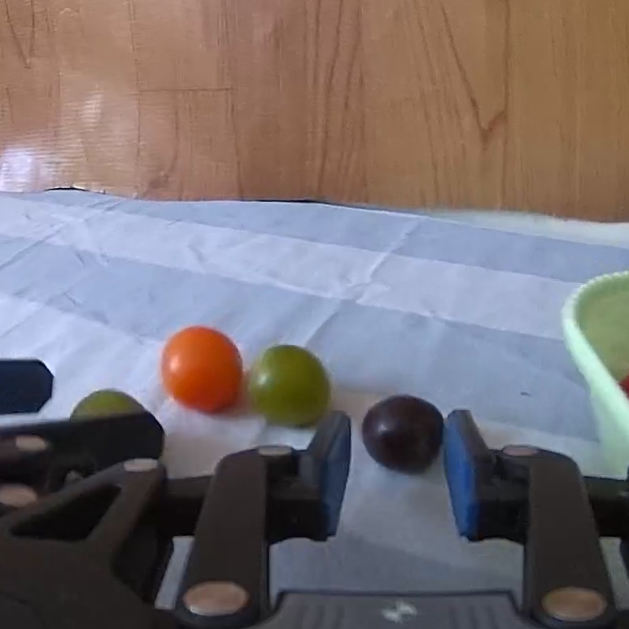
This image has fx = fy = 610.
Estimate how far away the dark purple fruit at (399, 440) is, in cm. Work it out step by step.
Actual span ≈ 2.4 cm
Edges: (392, 470), (411, 395)
Span in the image = √((411 − 392)² + (470 − 395)²) = 77 px
Depth = focal length × actual span / span in the image = 610 × 2.4 / 77 = 19.0 cm
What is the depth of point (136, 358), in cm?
23.6
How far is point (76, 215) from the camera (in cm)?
39.2
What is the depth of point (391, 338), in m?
0.253
